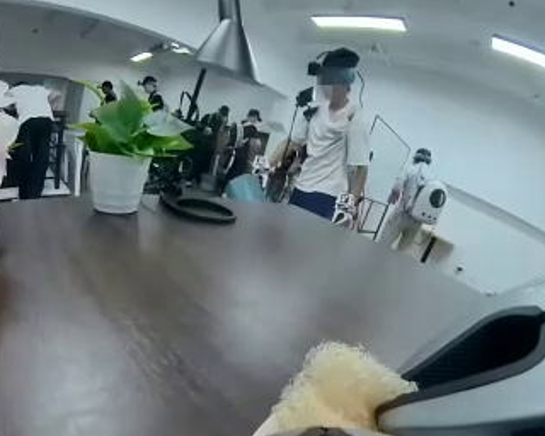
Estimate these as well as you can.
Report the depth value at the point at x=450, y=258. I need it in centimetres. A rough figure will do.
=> Roughly 313 centimetres from the viewpoint.
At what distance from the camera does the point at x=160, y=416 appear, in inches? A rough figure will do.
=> Depth: 4 inches.
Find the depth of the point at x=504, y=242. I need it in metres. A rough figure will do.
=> The depth is 2.69 metres.
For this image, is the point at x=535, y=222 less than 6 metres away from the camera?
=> yes
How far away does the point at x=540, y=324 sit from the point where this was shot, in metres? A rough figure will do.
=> The camera is 0.07 metres from the point at x=540, y=324.
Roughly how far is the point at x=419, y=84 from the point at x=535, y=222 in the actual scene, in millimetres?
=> Close to 2562 millimetres.
